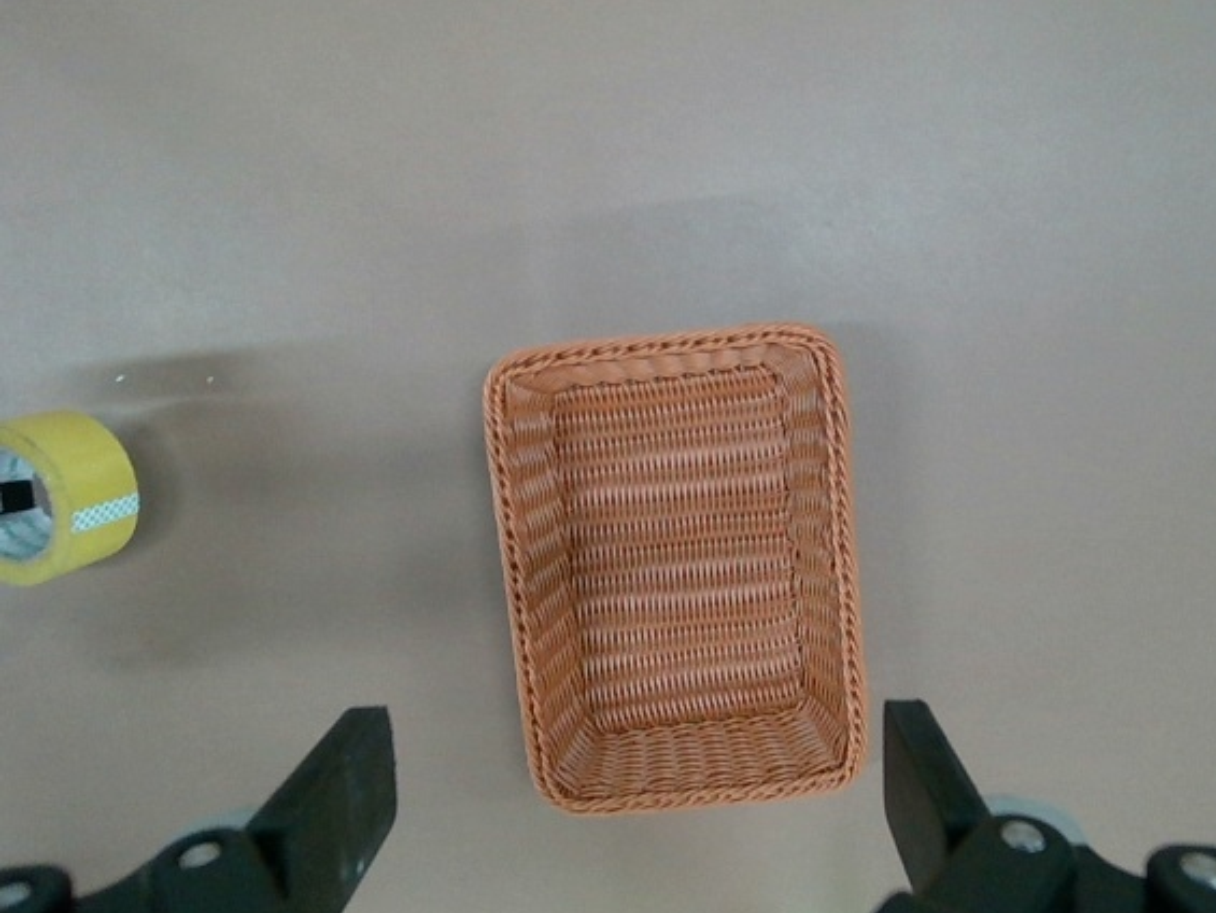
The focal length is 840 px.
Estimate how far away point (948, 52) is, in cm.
58.0
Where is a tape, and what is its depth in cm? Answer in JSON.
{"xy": [67, 498], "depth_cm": 53.9}
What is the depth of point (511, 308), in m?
0.61
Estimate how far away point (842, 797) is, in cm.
64.6
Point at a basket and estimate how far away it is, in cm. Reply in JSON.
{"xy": [670, 352], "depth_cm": 57.3}
